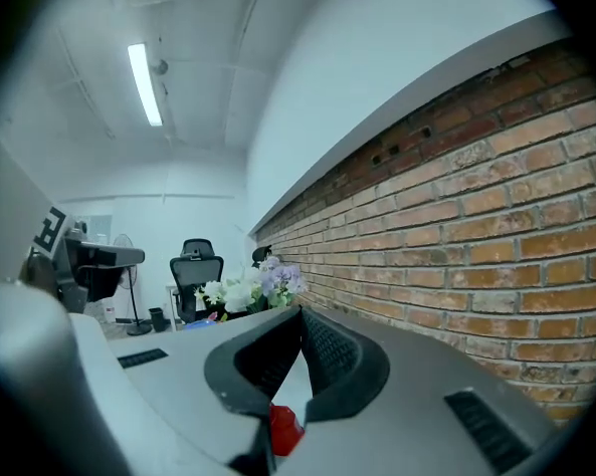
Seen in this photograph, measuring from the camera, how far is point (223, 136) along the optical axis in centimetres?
235.0

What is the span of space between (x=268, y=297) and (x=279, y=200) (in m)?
0.754

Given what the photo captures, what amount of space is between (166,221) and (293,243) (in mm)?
2339

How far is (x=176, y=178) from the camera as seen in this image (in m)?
2.168

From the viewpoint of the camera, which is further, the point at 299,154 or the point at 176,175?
the point at 176,175

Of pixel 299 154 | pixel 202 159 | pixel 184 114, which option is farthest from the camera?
pixel 202 159

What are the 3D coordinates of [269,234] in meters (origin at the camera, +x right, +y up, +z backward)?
(-0.324, 0.040, -1.732)

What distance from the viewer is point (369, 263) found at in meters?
0.528

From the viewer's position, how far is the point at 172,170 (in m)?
2.141

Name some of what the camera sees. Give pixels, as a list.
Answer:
- red cup [284,429]

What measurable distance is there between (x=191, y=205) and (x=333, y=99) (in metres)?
2.648

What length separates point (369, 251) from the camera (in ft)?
1.743

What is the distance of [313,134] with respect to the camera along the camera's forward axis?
0.588m

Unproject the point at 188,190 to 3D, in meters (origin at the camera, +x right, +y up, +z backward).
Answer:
(-1.896, 0.812, -2.250)

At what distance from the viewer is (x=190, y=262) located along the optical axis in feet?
4.175

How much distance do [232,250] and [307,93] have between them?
93.69 inches

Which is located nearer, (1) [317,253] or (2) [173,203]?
(1) [317,253]

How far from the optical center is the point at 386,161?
43.8 centimetres
